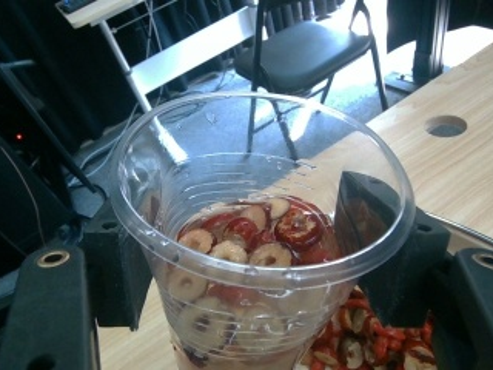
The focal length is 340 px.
Along the camera's viewing axis, the spot at (265,83) is 107.7 cm out.
The depth of the cup at pixel (254,201) is 13.9 cm.
The z-distance from the camera to the spot at (272,276) is 6.2 cm.
In camera coordinates, the spot at (370,350) has a depth of 18.2 cm.
Measured from the camera, the spot at (461,230) is 22.7 cm away.
The camera sees the spot at (94,244) at a depth of 7.2 cm.
Depth-wise, of the spot at (464,202) and the spot at (93,68), the nearer is the spot at (464,202).
A string stretched from the spot at (272,276) to the cup at pixel (254,201) would measure 7.8 cm.
